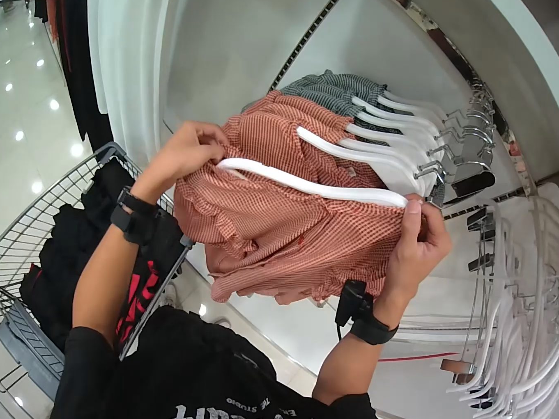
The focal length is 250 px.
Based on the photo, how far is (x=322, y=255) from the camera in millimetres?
342

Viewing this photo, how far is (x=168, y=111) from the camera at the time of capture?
48.57 inches

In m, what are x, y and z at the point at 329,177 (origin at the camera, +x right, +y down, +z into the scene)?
(0.069, -0.046, 0.347)

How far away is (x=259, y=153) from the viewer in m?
0.369

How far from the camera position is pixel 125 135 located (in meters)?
0.598

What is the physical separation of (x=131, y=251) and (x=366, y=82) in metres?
0.476

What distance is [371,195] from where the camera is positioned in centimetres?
24.7

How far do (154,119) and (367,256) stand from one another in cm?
52.5

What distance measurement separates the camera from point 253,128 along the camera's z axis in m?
0.349

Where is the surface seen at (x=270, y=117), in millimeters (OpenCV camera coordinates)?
(-13, -122, 322)

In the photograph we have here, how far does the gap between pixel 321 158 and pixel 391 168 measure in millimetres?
101

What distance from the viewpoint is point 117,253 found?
0.796ft

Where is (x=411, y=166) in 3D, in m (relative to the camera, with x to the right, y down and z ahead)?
(0.153, -0.052, 0.264)

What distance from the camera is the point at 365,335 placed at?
0.908 ft

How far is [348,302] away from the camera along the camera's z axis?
12.15 inches

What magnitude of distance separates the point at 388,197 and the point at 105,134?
3.233 ft
